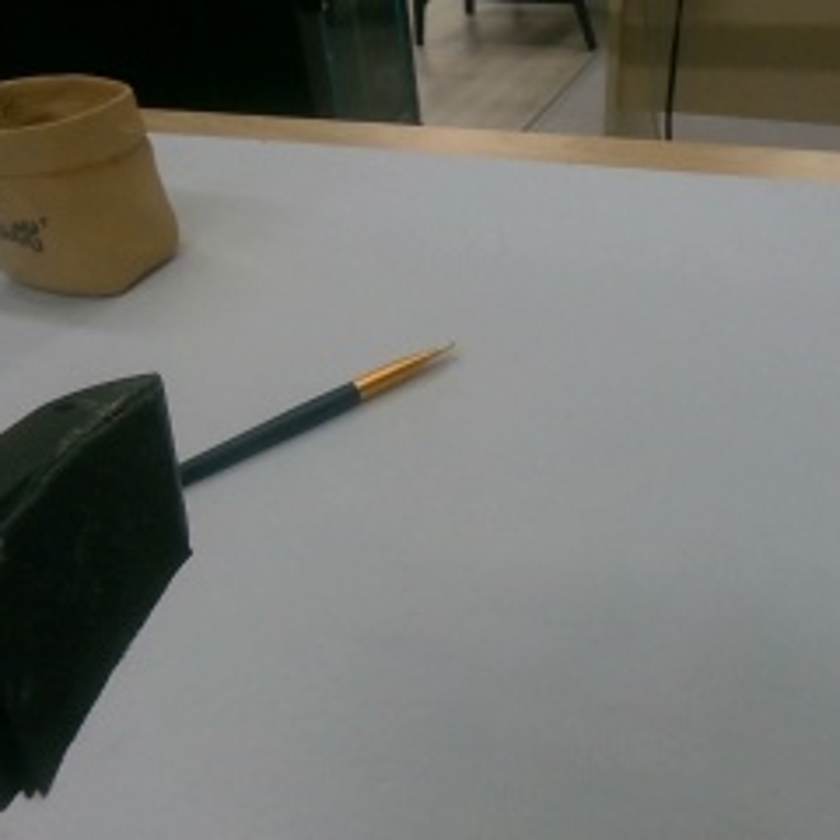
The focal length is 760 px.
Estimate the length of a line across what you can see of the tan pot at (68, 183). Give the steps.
Actual size ≈ 10.6 cm
Edge pixels: (25, 77), (100, 296)
Size in pixels = sqrt((100 - 25)^2 + (296 - 77)^2) = 231 px
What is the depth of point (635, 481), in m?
0.234
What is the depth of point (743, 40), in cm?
142.7
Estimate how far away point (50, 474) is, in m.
0.066
